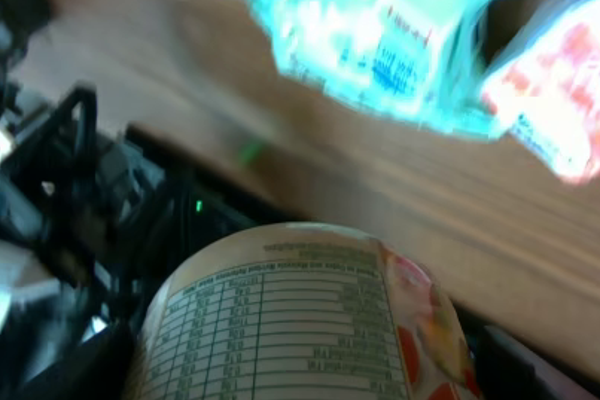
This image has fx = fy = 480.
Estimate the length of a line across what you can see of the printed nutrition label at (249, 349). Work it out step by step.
Real span ≈ 3.9 cm
Edges: (151, 349), (398, 351)
Apparent span = √((398 − 151)² + (351 − 349)²) = 247 px
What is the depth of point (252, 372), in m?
0.065
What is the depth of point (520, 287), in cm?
30.0
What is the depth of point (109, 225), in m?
0.344
